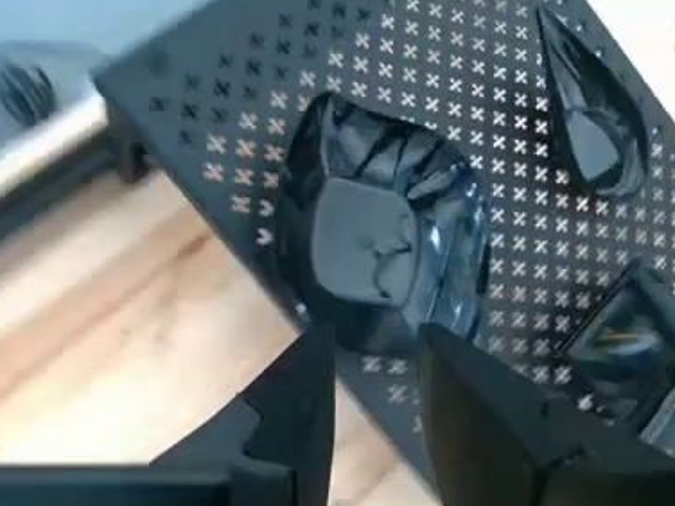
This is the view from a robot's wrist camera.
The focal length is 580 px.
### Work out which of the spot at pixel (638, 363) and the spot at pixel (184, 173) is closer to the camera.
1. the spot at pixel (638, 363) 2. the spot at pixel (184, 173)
2

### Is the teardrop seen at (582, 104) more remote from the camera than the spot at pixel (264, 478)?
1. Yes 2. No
1

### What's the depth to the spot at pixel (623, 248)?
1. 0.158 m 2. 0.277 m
2

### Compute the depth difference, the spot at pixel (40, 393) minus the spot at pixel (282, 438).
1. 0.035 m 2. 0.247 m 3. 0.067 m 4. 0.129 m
2

